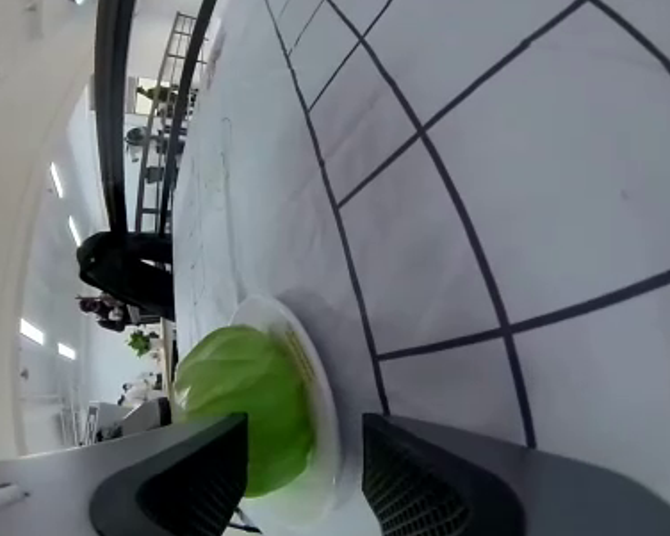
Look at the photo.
Let me know whether pixel (453, 383) is farther from the camera than 4 centimeters. Answer yes or no.
Yes.
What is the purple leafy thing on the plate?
It's green, not purple; it looks like a cabbage.
Which would the camera see as farther away: pixel (328, 221) or pixel (179, 123)?
Pixel (179, 123).
Work out which of pixel (234, 116) and the plate at pixel (321, 389) is closer to the camera.
The plate at pixel (321, 389).
What depth would a depth sensor at the camera report for pixel (501, 460)?
5.2 centimeters.
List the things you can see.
Gripper jaws, green cabbage-like item, white plate, white surface with black lines, ceiling lights, background clutter.
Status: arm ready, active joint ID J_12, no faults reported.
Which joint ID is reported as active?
J_12
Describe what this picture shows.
A gripper's dark jaws are near a green cabbage-like item on a white plate, on a white surface with a black line grid, in a bright room seen sideways.
